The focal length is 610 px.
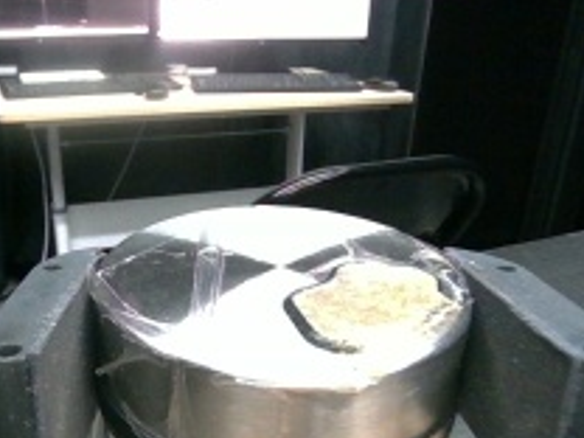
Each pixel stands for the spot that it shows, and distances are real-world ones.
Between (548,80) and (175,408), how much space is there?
1444 mm

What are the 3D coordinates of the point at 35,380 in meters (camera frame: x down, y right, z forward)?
(0.018, -0.029, 0.064)

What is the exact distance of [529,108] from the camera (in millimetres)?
1421

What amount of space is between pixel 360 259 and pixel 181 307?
2.9cm

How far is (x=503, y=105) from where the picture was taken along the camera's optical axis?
1.475m

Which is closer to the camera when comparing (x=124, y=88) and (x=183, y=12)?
(x=124, y=88)

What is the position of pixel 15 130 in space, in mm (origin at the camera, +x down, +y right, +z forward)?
(-283, -879, 1861)

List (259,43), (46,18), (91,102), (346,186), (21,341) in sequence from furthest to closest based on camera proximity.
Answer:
(259,43), (46,18), (91,102), (346,186), (21,341)

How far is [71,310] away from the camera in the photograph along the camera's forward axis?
0.076 m

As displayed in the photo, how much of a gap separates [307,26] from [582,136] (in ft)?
2.988

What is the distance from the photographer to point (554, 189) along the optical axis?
1.377 metres

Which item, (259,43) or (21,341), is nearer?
(21,341)

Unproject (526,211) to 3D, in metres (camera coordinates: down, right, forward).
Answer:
(-0.012, 0.517, 1.447)

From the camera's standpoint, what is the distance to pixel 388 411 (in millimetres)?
70

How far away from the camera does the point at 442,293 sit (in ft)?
0.283

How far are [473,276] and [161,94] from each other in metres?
1.599

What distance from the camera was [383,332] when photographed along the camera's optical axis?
7.6cm

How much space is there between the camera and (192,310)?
77 millimetres

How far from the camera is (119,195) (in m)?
2.034

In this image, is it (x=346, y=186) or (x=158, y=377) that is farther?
(x=346, y=186)

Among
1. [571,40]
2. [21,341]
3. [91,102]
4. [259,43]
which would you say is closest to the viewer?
[21,341]

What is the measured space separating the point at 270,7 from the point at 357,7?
26.6 cm

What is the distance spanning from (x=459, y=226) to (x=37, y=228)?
150.3 cm
